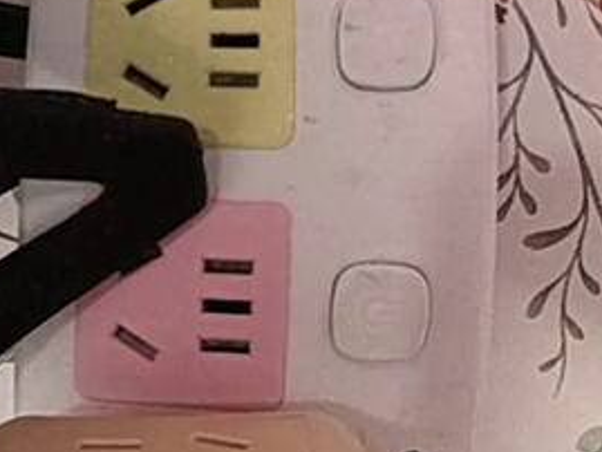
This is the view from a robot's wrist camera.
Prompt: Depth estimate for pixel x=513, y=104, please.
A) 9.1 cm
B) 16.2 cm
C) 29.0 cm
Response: B) 16.2 cm

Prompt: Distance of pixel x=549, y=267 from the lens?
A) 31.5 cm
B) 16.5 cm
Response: B) 16.5 cm

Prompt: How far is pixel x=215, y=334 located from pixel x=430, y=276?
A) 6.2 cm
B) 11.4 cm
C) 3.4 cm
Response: C) 3.4 cm

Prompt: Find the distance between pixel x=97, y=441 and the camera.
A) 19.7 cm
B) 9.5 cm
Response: B) 9.5 cm

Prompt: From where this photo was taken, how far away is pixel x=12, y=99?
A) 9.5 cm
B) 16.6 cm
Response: A) 9.5 cm

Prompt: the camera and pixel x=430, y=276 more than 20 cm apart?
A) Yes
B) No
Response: B) No

